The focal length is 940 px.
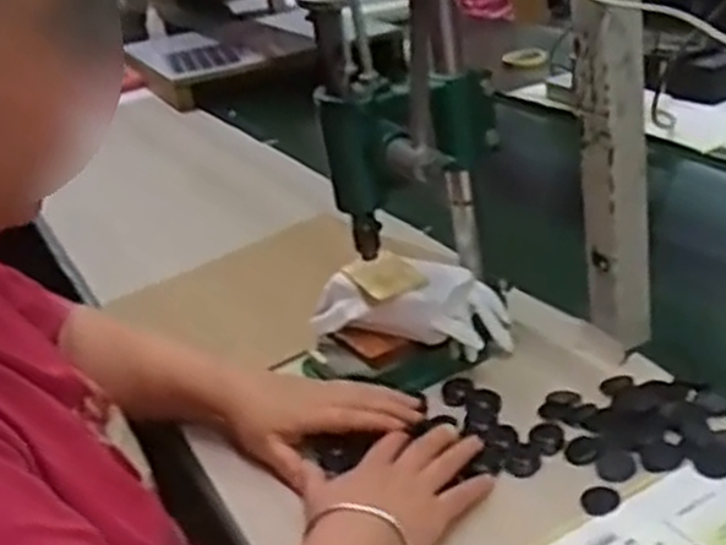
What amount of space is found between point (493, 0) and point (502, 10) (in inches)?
1.55

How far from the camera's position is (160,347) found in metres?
0.879

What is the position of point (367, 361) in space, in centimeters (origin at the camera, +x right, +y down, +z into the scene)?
(0.9, 8.3, 86.1)

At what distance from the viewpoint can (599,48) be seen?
721 mm

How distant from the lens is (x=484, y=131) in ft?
2.805

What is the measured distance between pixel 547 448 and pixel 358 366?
20.4 centimetres

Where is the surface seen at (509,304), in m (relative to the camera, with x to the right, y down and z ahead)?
(0.151, 0.033, 0.930)

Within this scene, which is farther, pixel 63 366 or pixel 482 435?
pixel 482 435

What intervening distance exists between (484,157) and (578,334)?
0.187 m

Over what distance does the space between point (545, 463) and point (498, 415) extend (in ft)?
0.261

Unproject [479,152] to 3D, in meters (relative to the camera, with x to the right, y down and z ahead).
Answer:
(0.111, -0.108, 0.862)

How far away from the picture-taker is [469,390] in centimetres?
83.3

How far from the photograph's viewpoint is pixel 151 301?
121.6 centimetres

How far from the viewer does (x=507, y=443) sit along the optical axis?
29.41 inches

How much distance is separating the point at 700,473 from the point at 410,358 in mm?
291

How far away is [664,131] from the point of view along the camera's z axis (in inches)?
53.93

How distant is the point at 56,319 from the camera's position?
2.795 feet

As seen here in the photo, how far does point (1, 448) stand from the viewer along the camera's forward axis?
18.73 inches

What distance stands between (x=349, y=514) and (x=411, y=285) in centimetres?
28.1
